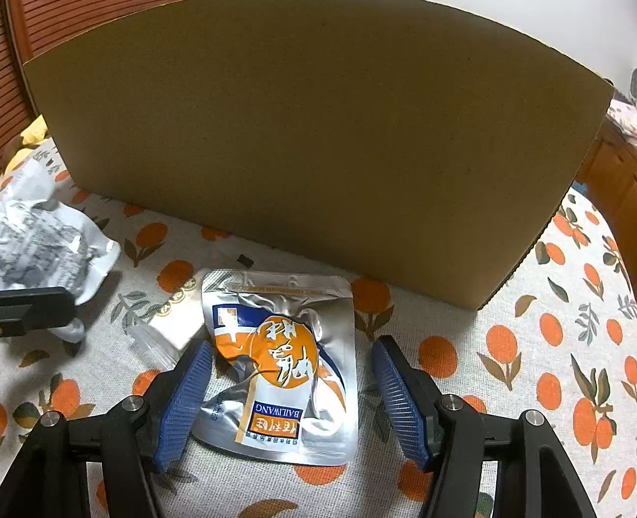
Q: I want to know how far the point at 247,6 is from the camera. Reply in plain English.
A: That's 65 millimetres.
Q: what depth is the point at 163,466 at
Reply in plain English.
A: The camera is 56 millimetres from the point at 163,466.
Q: in the picture how much farther away the point at 62,176 is than the point at 351,107
Reply in plain English.
A: Approximately 122 millimetres.
Q: how far between the point at 84,411 and the point at 247,6
Reply in plain English.
A: I get 169 millimetres.
Q: Which is at a greater distance from the camera, the point at 397,60 or the point at 84,411? Reply in plain English.
A: The point at 84,411 is the more distant one.
